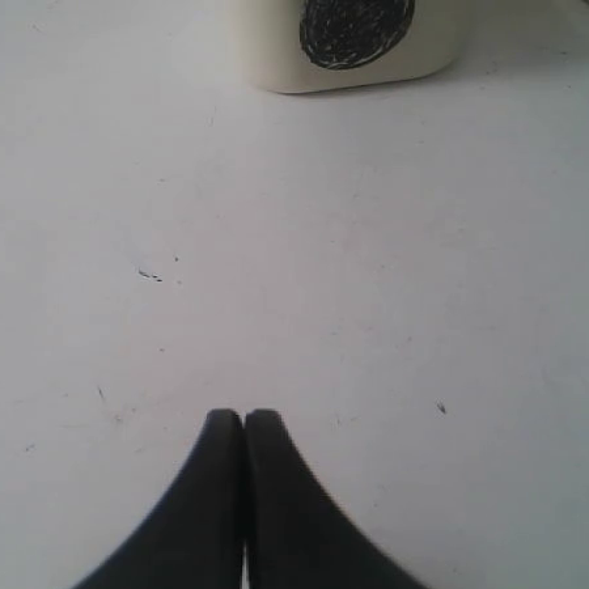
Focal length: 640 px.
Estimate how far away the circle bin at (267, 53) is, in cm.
40.7
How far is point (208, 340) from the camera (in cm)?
28.7
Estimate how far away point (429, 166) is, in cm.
36.4
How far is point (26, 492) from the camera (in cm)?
24.2
